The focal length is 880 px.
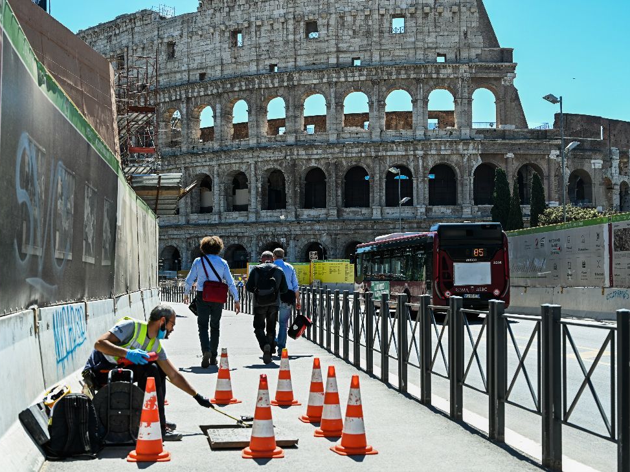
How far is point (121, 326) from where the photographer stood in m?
7.57

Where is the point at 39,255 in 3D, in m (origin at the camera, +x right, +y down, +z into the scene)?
(-2.58, 0.18, 8.21)

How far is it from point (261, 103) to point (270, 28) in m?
5.79

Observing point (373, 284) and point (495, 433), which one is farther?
point (373, 284)

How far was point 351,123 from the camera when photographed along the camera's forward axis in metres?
72.1

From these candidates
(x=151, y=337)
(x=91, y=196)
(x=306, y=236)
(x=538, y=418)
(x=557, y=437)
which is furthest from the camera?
(x=306, y=236)

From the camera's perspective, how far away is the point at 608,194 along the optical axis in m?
70.2

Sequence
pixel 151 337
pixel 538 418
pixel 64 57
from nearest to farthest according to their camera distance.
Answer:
pixel 151 337, pixel 538 418, pixel 64 57

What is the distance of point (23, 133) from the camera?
738 cm

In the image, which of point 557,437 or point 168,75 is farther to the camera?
point 168,75

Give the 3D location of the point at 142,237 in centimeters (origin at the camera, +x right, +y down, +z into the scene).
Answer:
(-436, 4, 2212)

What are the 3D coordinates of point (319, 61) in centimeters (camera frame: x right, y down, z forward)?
(34, -1297, 6512)

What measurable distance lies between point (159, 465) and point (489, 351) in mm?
3083

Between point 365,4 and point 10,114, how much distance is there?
60433mm

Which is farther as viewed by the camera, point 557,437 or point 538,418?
point 538,418

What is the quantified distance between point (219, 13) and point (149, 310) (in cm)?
4965

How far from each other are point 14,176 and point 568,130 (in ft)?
216

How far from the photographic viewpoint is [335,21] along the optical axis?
6518 cm

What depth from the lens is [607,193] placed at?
230 ft

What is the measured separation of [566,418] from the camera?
6.39 m

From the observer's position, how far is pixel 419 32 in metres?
64.2

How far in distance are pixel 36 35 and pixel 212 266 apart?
12310 mm

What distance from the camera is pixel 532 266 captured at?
34.5 metres
